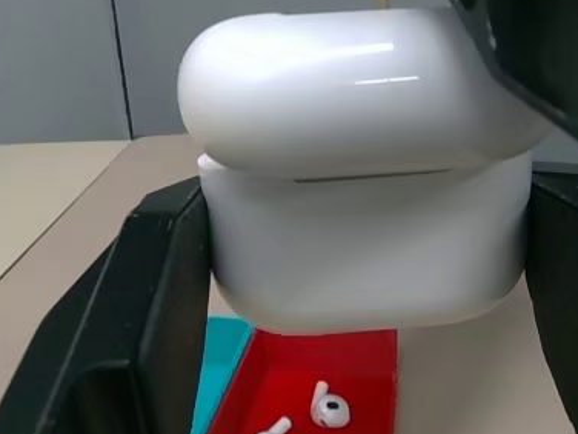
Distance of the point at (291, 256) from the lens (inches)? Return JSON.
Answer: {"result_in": 3.5}
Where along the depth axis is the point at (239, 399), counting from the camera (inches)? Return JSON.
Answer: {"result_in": 11.7}
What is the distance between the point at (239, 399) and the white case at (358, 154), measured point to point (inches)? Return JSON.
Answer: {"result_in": 9.6}
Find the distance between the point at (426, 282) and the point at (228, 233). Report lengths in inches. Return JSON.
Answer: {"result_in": 1.2}
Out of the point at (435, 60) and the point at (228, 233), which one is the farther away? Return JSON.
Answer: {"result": "point at (228, 233)"}
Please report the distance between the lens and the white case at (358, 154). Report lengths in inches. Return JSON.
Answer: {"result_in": 2.9}
